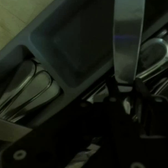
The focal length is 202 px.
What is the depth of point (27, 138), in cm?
9.2
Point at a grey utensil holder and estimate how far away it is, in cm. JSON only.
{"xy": [69, 94], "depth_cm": 17.4}
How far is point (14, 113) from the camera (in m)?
0.213
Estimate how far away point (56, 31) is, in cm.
20.8
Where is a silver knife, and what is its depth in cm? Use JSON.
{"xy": [129, 25], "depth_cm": 12.9}
